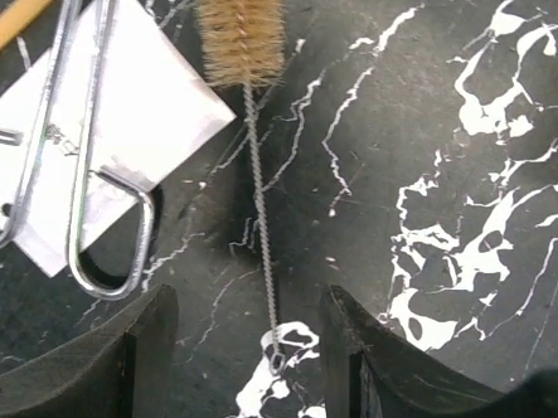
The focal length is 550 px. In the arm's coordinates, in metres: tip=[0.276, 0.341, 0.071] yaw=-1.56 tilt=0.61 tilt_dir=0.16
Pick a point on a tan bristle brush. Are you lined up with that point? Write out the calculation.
Tan bristle brush: at (247, 69)
Going straight down, the gripper lands at: (264, 240)
Offset right in the image: about -0.002 m
Offset up in the image: about 0.060 m
Image right, in the arm's axes = (cos(yaw), sin(yaw)) = (cos(-1.56), sin(-1.56)) = (0.011, -1.000)
Image up, in the arm's axes = (-sin(yaw), cos(yaw)) = (1.000, 0.011)
Move = offset right * image right + offset up * image up = -0.002 * (0.011, -1.000) + 0.060 * (1.000, 0.011) = (0.060, 0.003) m
Target = tip + move = (0.276, 0.341) + (0.060, 0.003) = (0.336, 0.344) m
Distance to move = sqrt(0.060^2 + 0.003^2) = 0.060 m
Lined up (within 0.02 m)? 0.060 >= 0.02, so no
